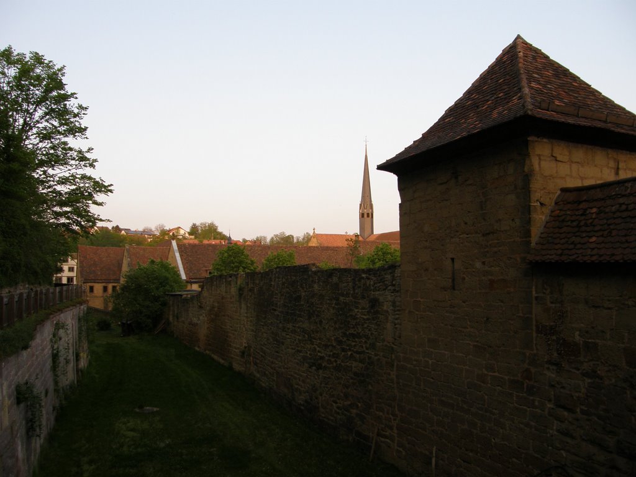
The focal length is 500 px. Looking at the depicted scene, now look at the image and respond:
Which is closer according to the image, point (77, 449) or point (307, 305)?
point (77, 449)

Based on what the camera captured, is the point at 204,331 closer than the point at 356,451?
No

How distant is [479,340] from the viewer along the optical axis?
689 centimetres

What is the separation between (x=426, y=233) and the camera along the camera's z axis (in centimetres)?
799

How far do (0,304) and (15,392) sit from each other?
4.09 ft

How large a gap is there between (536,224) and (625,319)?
1549 mm

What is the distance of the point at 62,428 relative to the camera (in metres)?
10.7

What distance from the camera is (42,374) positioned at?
961 cm

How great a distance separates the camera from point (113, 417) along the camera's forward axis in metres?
11.8

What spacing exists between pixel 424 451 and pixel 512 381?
91.5 inches

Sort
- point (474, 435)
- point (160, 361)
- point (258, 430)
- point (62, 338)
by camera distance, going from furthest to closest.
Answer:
point (160, 361) > point (62, 338) > point (258, 430) > point (474, 435)

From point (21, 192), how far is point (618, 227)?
13.1 m

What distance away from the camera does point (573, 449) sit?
5535mm

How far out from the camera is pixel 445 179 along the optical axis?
7668mm

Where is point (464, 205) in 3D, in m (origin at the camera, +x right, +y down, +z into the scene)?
(2.11, -0.47, 7.26)

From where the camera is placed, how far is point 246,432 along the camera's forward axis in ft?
35.6

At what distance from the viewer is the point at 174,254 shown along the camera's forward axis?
45688mm

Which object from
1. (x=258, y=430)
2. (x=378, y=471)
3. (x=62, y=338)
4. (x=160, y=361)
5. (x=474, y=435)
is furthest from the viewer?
(x=160, y=361)

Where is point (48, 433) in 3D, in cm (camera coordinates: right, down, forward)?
(-528, 383, 985)

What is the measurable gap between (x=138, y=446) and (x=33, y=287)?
8989mm

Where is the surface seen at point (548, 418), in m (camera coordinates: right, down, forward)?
(2.69, 2.10, 5.85)

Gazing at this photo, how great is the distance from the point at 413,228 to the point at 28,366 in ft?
21.6

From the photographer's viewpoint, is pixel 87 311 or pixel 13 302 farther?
pixel 87 311
